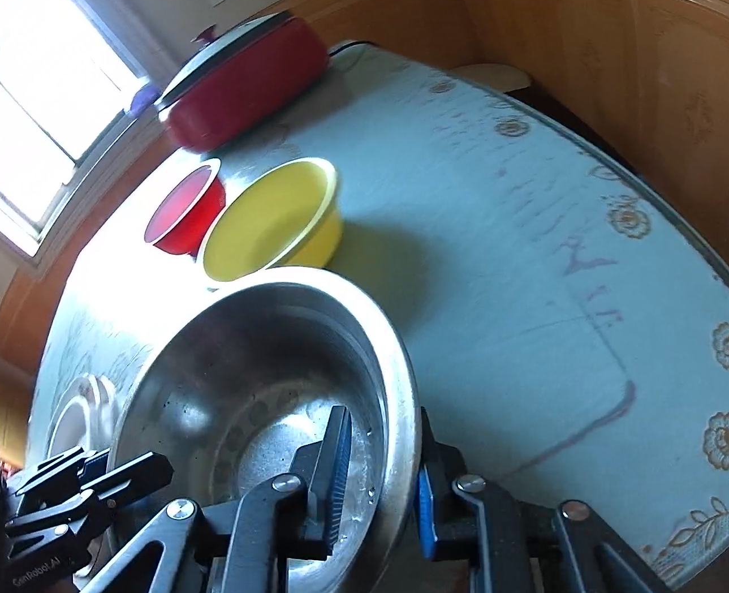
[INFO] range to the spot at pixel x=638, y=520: 8.5 centimeters
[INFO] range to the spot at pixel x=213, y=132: 48.5 centimeters
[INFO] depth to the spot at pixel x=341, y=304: 13.1 centimeters
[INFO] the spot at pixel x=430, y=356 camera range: 17.1 centimeters
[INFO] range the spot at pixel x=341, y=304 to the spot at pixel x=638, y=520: 15.4 centimeters
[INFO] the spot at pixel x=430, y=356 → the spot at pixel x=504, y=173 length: 14.0 centimeters
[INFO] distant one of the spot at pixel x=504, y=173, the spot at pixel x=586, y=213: The spot at pixel x=504, y=173
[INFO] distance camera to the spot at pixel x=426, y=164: 25.7 centimeters
